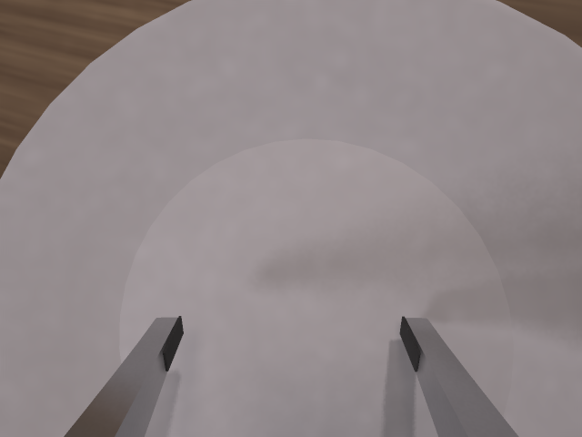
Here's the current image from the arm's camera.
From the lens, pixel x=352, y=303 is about 5.1 inches away.
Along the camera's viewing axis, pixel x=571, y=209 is 4.5 inches out.
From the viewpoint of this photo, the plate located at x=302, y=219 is 5.4 inches away.
